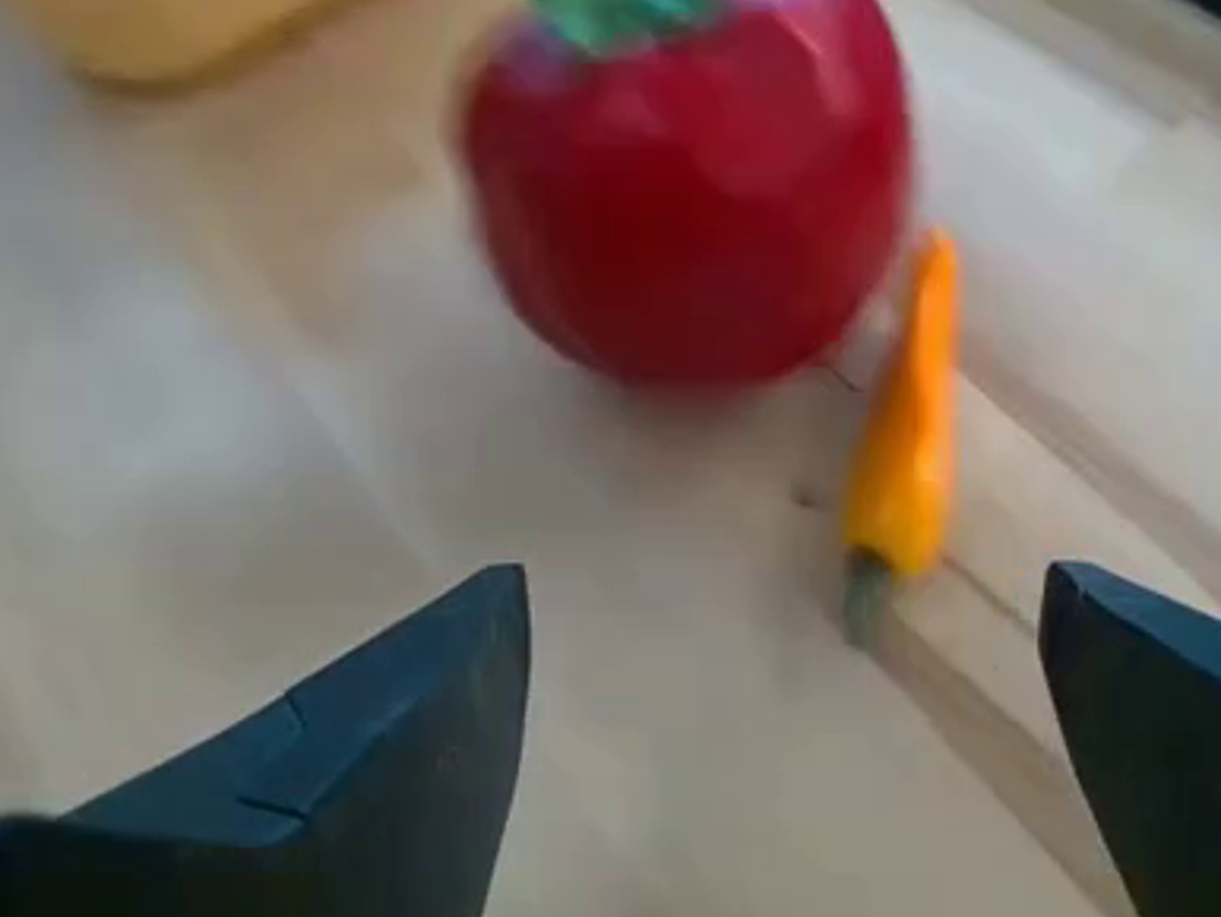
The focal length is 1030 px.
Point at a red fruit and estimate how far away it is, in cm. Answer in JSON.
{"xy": [684, 128], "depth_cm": 12.2}
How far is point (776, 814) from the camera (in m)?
0.14
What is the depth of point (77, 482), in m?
0.18
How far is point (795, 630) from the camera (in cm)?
15.0
